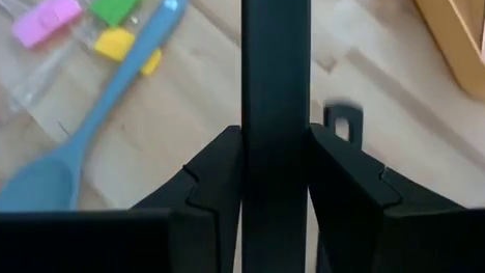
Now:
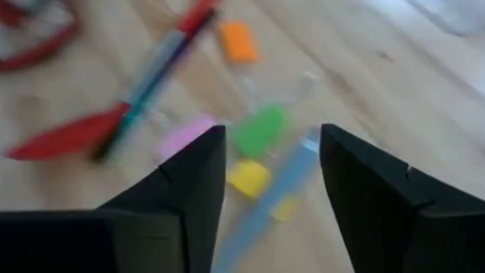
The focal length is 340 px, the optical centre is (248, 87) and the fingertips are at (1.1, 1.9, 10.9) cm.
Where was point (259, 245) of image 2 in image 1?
[130, 98]
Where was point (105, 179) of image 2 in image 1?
out of view
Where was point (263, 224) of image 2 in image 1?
[132, 80]
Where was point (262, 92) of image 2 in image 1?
out of view
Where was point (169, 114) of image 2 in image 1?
out of view
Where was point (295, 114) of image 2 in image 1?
out of view
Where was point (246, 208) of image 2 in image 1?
[113, 69]
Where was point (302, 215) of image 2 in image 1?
[168, 64]
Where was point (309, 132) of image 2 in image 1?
out of view
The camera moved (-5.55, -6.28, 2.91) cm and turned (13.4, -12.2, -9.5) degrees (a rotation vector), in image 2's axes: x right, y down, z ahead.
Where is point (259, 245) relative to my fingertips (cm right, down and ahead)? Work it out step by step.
In image 1: (130, 98)
Lens distortion: small
Corrected for the turn = (130, 98) rotated by (-13.4, 12.2, 9.5) degrees = (198, 163)
Disparity in y = 163 − 245 = -82 px
Pixels from centre = 163 − 87 = 76 px
Depth = (focal length × move down − pixels from centre × move ahead) ÷ disparity = (340 × (-6.28) − 76 × 2.91) ÷ (-82) = (-2135.2 − 221.16) ÷ (-82) = -2356.36 ÷ (-82) = 28.7 cm
Right of the camera = (x − centre x) × depth ÷ focal length = (259 − 248) × 28.7 ÷ 340 = 0.9 cm
Down from the camera = (y − centre y) × depth ÷ focal length = (245 − 87) × 28.7 ÷ 340 = 13.3 cm
From the fingertips = (right, down, depth) − fingertips = (0.9, 13.3, 28.7) − (1.1, 1.9, 10.9) = (-0.2, 11.4, 17.8) cm
Is that point where the fingertips would close? no
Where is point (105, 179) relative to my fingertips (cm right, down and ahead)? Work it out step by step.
In image 1: out of view, so can't triangulate
Depth ≈ 31.8 cm
Right of the camera = (x − centre x) × depth ÷ focal length = (105 − 248) × 31.8 ÷ 340 = -13.4 cm
Down from the camera = (y − centre y) × depth ÷ focal length = (179 − 87) × 31.8 ÷ 340 = 8.6 cm
From the fingertips = (right, down, depth) − fingertips = (-13.4, 8.6, 31.8) − (1.1, 1.9, 10.9) = (-14.5, 6.7, 20.9) cm
Is that point where the fingertips would close? no
